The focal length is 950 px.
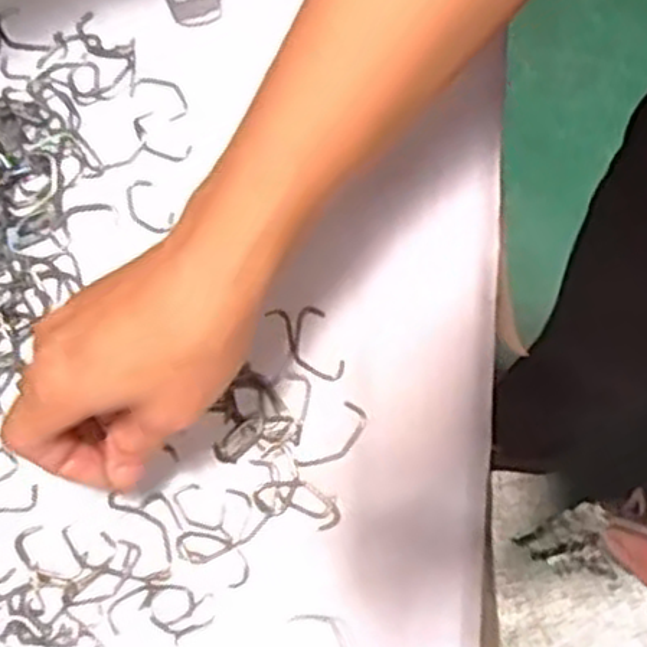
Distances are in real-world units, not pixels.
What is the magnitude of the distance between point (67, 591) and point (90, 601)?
0.036 ft

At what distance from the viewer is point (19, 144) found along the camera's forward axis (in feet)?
1.648

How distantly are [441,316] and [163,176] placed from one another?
0.156 metres

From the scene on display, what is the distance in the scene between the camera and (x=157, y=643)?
433mm

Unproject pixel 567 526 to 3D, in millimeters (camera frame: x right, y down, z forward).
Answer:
(300, 250, 1138)

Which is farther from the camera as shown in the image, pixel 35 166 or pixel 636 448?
pixel 636 448

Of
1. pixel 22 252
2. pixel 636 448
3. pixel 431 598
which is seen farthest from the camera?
pixel 636 448

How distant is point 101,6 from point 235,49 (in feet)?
0.249

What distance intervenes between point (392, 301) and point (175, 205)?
0.391 ft

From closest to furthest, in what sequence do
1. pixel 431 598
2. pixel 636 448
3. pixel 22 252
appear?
pixel 431 598, pixel 22 252, pixel 636 448

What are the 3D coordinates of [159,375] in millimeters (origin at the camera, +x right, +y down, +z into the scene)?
(-56, 18, 353)

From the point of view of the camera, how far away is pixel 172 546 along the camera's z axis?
445mm

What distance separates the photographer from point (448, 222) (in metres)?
0.461

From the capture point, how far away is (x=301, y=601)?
1.410 ft

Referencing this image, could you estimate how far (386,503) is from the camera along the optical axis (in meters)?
0.434

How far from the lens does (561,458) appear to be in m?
1.144

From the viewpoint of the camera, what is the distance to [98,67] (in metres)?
0.514

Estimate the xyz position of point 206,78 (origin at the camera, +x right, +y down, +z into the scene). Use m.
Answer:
(-0.057, -0.126, 0.504)

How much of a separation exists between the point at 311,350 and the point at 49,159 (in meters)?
0.165

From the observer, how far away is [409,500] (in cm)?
43.3

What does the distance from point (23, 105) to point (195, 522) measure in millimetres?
228

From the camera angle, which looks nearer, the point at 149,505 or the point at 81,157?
the point at 149,505
